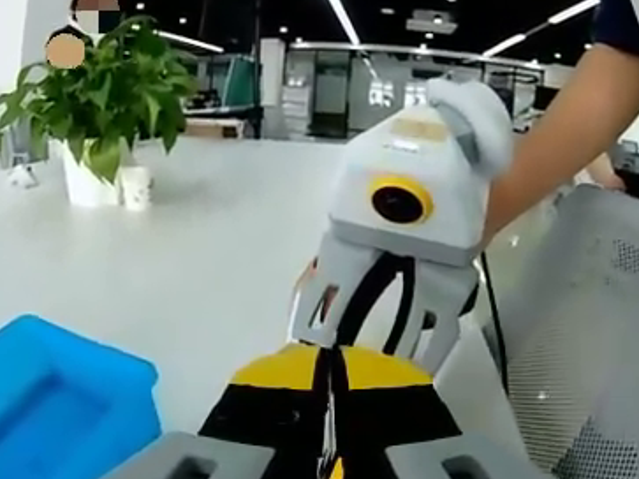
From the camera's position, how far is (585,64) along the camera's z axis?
0.230 meters

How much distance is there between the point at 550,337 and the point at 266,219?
482mm

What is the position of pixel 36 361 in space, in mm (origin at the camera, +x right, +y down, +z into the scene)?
(-207, 101, 205)

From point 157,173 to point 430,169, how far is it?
36.14 inches

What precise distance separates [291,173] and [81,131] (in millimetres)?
615

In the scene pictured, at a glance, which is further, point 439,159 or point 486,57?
point 486,57

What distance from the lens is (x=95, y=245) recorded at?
1.485 ft

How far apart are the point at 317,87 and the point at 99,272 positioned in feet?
16.445

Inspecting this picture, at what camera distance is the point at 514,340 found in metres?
0.284

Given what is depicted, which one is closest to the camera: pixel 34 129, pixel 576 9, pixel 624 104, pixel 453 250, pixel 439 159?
pixel 439 159

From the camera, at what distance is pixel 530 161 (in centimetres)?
23.5

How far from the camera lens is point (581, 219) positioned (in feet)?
0.846

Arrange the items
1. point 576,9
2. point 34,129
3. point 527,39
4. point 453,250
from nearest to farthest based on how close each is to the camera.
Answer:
point 453,250 → point 34,129 → point 576,9 → point 527,39

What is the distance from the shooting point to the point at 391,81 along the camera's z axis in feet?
15.887

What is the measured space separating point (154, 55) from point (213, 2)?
1.137 m

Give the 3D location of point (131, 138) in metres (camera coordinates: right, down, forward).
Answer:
(-0.323, -0.162, 0.559)

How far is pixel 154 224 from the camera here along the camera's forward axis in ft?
1.821

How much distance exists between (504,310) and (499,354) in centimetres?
4.4

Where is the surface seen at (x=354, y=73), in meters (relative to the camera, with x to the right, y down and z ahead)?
(0.493, -2.314, 4.811)

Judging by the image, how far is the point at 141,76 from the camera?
0.529 m

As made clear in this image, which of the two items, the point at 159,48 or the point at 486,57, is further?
the point at 486,57

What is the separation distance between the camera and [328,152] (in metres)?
1.450
